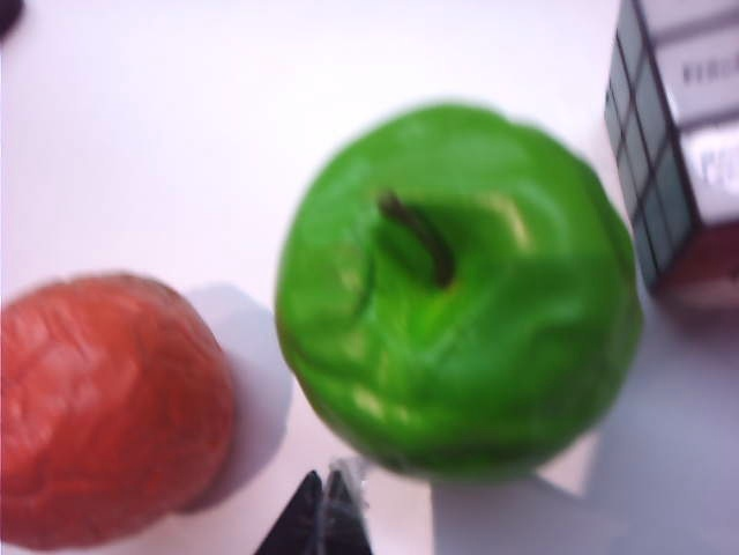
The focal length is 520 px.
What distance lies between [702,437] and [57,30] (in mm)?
304

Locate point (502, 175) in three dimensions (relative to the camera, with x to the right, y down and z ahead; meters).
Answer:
(0.023, -0.018, 0.094)

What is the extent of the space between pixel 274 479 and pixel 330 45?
15.3cm

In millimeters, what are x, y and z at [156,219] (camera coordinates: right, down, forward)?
(-85, -22, 205)

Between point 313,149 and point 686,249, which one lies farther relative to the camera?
point 313,149

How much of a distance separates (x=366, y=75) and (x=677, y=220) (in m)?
0.12

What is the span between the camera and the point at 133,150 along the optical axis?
0.22 metres

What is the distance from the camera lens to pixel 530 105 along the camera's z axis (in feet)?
0.54

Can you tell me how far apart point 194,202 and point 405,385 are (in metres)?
0.14

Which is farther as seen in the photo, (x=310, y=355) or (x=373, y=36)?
(x=373, y=36)

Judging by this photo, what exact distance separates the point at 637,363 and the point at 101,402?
0.438ft

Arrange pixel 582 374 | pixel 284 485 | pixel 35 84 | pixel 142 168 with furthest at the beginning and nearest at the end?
pixel 35 84 > pixel 142 168 > pixel 284 485 > pixel 582 374

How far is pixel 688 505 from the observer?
131 millimetres

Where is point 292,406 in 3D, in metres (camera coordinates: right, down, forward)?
(-0.027, 0.042, 0.170)

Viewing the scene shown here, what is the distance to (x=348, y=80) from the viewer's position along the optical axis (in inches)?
7.47

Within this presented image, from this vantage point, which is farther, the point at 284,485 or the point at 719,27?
the point at 284,485

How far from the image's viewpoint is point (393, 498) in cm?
15.4

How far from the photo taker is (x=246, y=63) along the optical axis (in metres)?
0.21

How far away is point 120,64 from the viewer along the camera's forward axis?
0.23 metres

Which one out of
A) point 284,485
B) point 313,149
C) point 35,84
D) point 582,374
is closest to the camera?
point 582,374

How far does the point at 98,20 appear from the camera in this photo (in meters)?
0.24

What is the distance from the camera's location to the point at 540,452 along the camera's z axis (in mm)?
92

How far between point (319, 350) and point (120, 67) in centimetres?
19.5
